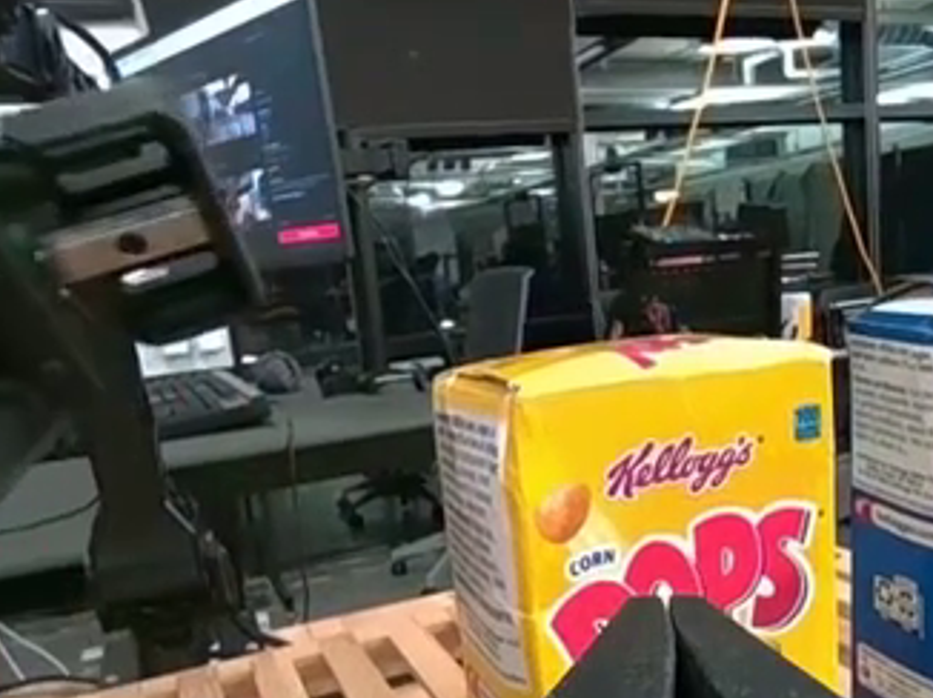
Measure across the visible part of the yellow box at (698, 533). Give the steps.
Real span ~ 8.7 cm
Edges: (454, 560), (838, 519)
Span in the image = sqrt((838 - 454)**2 + (560 - 519)**2) = 386 px
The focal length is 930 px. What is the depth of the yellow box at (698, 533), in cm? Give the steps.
Distance = focal length * real span / span in the image = 930 * 8.7 / 386 = 21.0 cm
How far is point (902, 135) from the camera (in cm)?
426.9
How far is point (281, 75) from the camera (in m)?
1.158
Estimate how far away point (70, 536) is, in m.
0.996
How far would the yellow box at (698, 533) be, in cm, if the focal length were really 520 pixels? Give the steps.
Distance = focal length * real span / span in the image = 520 * 8.7 / 386 = 11.7 cm
